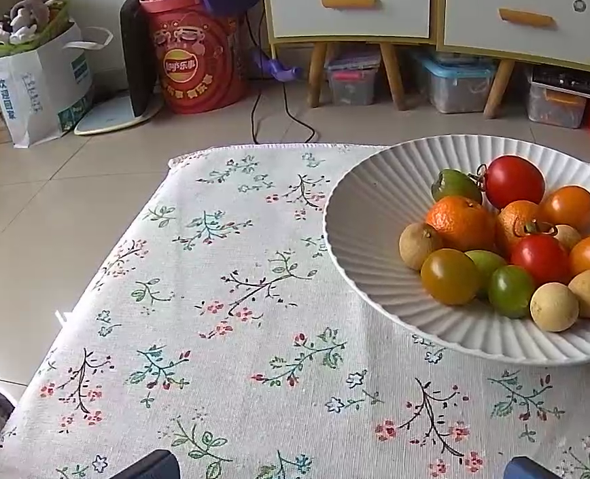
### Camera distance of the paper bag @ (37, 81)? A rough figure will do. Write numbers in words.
one hundred twenty-seven centimetres

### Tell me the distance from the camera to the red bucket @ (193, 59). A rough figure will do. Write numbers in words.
one hundred twenty-four centimetres

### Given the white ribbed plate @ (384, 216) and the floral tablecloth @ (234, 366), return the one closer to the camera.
the floral tablecloth

